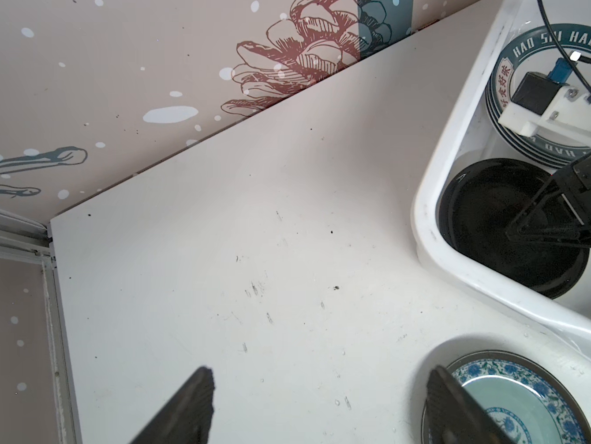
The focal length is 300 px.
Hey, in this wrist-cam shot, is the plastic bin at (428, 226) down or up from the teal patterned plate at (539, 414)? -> up
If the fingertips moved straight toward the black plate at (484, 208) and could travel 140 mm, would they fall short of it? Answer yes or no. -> yes
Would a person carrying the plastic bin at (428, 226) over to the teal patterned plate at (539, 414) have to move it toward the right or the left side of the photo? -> right
